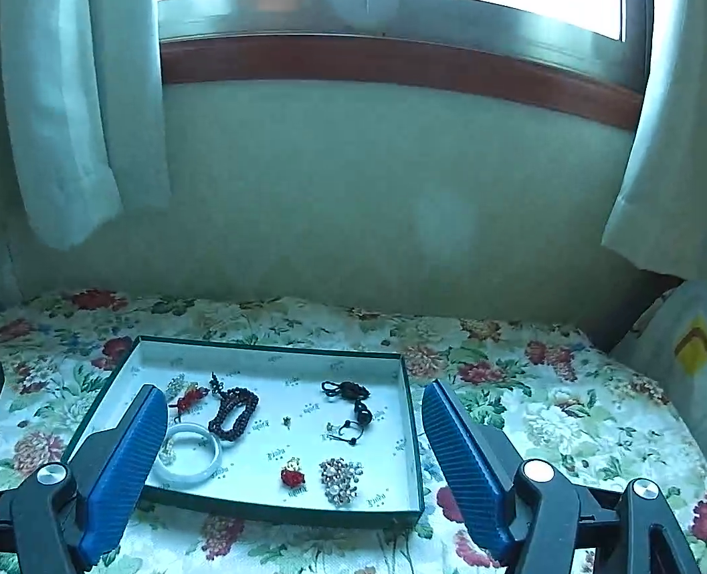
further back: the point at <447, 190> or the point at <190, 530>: the point at <447, 190>
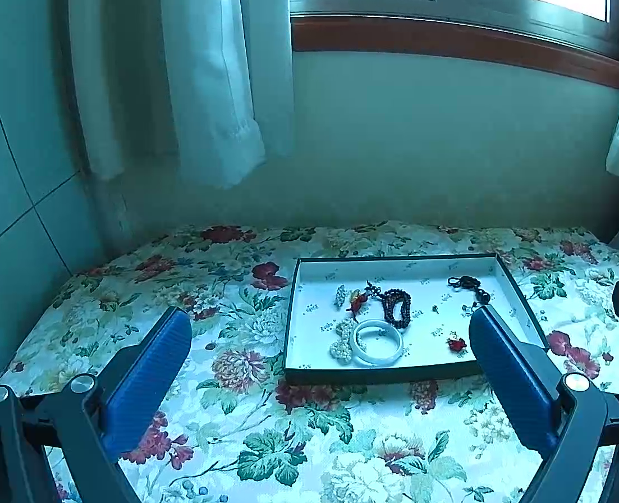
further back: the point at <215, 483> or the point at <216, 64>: the point at <216, 64>
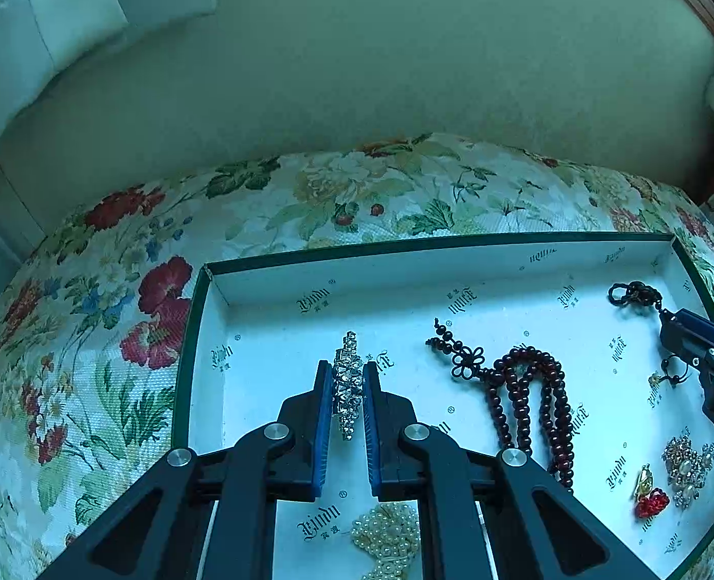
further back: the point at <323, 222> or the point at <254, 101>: the point at <254, 101>
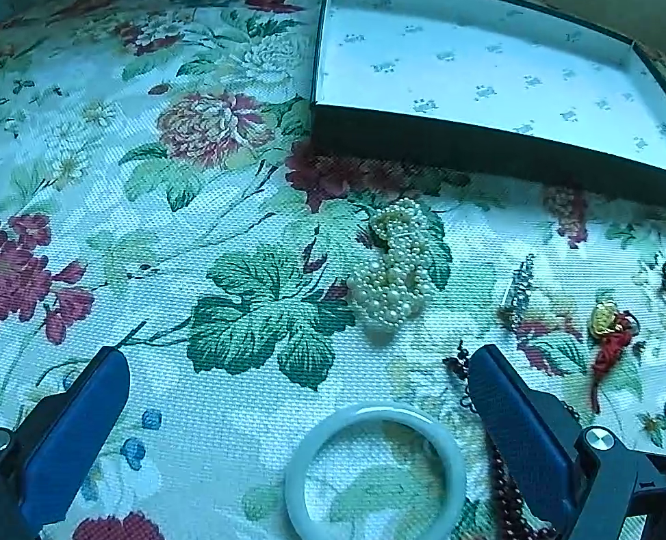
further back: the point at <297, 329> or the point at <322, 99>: the point at <322, 99>
